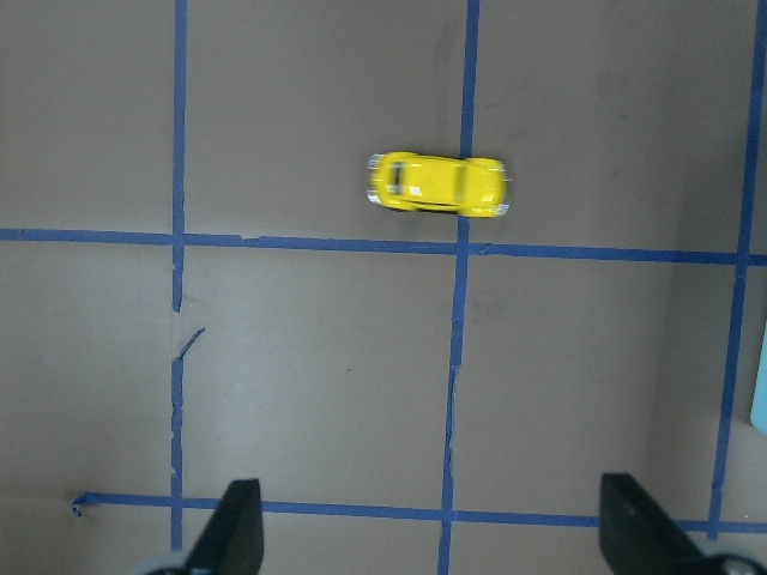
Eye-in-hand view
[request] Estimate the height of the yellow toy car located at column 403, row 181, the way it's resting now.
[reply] 2.1 centimeters
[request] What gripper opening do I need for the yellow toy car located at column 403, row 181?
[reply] 4.4 centimeters
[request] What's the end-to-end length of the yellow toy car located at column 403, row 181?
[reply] 11.3 centimeters
